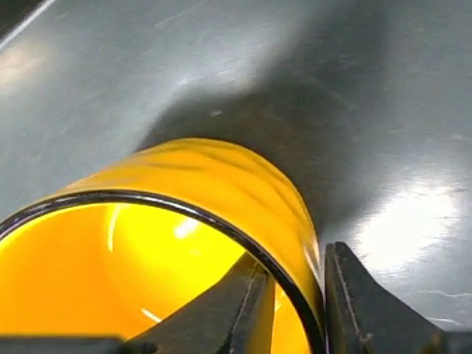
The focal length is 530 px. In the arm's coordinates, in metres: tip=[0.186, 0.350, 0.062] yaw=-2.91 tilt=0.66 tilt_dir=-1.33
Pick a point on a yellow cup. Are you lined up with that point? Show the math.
Yellow cup: pixel (193, 196)
Spot straight below the gripper: (298, 251)
Gap right in the image ≈ -0.022 m
Gap up in the image ≈ 0.023 m
Image right, in the arm's axes = (cos(yaw), sin(yaw)) = (cos(-2.91), sin(-2.91)) = (-0.973, -0.230)
Image up, in the arm's axes = (-sin(yaw), cos(yaw)) = (0.230, -0.973)
Move = gap right × image right + gap up × image up = -0.022 × (-0.973, -0.230) + 0.023 × (0.230, -0.973) = (0.027, -0.017) m
Goal = tip + move = (0.186, 0.350) + (0.027, -0.017) = (0.213, 0.333) m
Distance to move = √(0.027² + (-0.017)²) = 0.032 m
Lined up (within 0.02 m)? 0.032 ≥ 0.02, so no
